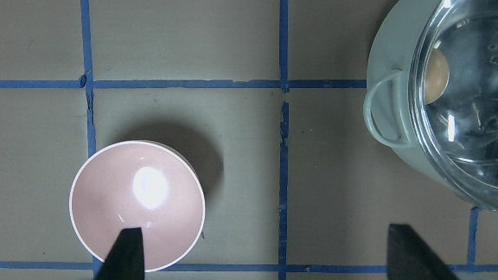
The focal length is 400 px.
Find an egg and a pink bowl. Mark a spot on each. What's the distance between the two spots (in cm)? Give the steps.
Egg: at (438, 72), depth ≈ 40.9 cm
Pink bowl: at (137, 206), depth ≈ 50.1 cm
Offset in the image plane ≈ 36.7 cm
Depth offset = 50.1 − 40.9 = 9.2 cm
Distance = √(offset in the image plane² + depth offset²) = √(36.7² + 9.2²) = 37.8 cm
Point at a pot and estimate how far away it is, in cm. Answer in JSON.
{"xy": [387, 57], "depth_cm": 40.1}
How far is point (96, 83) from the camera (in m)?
0.49
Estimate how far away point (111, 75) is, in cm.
49.2
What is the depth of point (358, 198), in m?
0.50
